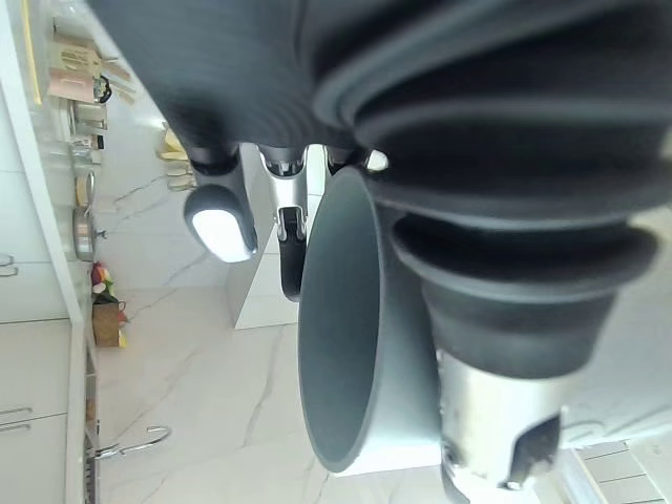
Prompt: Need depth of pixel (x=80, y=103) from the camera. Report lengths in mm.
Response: Roughly 1031 millimetres.

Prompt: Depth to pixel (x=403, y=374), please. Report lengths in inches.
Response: The camera is 3.1 inches from pixel (x=403, y=374).

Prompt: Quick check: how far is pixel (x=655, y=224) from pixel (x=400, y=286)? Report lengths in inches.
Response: Straight line: 2.0 inches.

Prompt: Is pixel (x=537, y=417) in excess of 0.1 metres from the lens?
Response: no

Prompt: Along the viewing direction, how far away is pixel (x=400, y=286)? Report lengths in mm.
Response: The depth is 74 millimetres.

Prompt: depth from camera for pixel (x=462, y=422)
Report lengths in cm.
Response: Roughly 7.1 centimetres.

